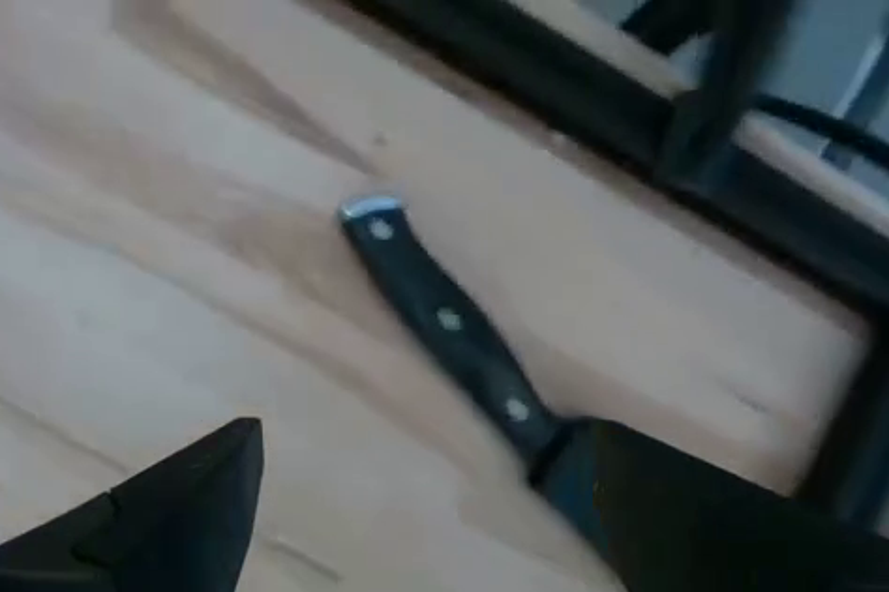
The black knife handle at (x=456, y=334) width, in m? My estimate is 0.02 m.
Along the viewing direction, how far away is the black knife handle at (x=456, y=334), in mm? The depth is 202 mm.
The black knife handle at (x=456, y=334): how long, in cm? Somewhere around 11 cm.
